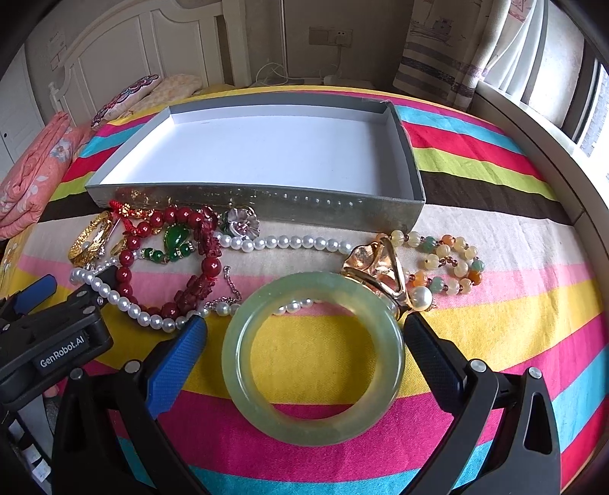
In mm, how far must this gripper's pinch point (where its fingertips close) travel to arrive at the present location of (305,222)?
59

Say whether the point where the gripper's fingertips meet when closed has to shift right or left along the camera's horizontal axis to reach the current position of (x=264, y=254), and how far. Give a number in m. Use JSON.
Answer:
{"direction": "left", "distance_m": 0.026}

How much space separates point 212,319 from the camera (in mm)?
115

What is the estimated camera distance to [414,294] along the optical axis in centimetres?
11.2

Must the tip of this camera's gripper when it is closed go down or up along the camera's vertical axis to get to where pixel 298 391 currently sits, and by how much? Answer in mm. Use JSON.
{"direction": "down", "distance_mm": 29}

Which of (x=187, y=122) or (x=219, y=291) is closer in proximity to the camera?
(x=219, y=291)

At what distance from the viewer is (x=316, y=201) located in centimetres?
13.2

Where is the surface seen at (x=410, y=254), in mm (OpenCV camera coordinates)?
(65, 2, 137)

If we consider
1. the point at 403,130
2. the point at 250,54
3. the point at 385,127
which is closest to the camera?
the point at 403,130

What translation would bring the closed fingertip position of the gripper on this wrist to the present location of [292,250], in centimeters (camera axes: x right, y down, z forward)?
(-0.9, -3.7, 1.1)

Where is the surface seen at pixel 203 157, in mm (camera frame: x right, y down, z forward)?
(-98, -90, 195)

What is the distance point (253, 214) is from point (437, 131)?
0.263 metres

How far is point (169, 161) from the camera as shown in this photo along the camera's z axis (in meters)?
0.198

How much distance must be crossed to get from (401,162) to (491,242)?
0.098 m

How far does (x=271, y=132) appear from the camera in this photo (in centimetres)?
21.7

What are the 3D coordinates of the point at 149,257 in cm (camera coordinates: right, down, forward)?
(-10.6, 0.4, 13.3)

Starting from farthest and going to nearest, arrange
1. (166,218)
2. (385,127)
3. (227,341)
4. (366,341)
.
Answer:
(385,127), (166,218), (366,341), (227,341)

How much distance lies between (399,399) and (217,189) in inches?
6.08

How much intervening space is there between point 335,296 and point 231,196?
0.087 metres

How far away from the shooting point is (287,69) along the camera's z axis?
73.8cm

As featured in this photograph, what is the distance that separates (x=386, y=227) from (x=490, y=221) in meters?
0.109

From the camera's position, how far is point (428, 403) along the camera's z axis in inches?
3.45

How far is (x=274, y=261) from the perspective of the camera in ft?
0.445

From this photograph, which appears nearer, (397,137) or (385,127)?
(397,137)

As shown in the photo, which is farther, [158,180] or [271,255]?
[158,180]

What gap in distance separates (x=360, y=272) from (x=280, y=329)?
0.050m

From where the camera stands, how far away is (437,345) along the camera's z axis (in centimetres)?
7.6
